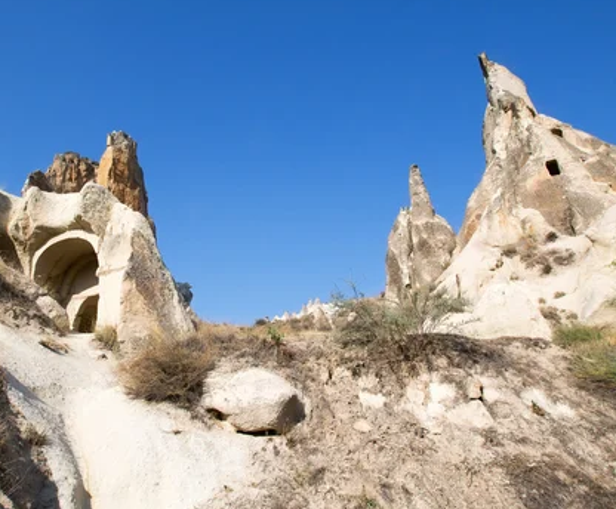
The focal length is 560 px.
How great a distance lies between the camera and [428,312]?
849 centimetres

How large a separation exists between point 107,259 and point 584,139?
16238 mm

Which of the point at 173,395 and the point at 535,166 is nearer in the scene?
the point at 173,395

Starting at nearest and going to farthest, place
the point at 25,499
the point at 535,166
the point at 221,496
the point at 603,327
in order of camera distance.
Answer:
the point at 25,499 → the point at 221,496 → the point at 603,327 → the point at 535,166

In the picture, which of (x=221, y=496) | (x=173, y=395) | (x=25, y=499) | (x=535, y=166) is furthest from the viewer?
(x=535, y=166)

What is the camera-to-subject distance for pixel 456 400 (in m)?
6.86

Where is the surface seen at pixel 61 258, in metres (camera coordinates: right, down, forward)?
(-4.86, 0.07, 11.00)

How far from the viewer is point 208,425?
6349mm

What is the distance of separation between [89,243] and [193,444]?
597 cm

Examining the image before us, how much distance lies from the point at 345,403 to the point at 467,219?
51.2 feet

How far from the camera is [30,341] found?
23.4 ft

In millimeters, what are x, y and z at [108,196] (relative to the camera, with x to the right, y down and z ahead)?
(-3824, -1125, 10651)

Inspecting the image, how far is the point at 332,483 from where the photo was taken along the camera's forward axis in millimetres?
5688

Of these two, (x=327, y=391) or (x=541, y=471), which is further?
(x=327, y=391)

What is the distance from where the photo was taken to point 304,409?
22.2 feet

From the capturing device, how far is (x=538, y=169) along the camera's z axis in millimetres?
18030

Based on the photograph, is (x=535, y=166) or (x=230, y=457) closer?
(x=230, y=457)

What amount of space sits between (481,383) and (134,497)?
4186mm

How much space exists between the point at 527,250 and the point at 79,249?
1107 centimetres

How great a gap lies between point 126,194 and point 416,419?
17602 millimetres

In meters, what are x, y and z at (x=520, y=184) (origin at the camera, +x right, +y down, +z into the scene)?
(6.80, -2.27, 18.17)

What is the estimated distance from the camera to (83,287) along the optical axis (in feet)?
37.0

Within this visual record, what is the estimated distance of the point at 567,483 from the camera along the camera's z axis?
19.2 feet
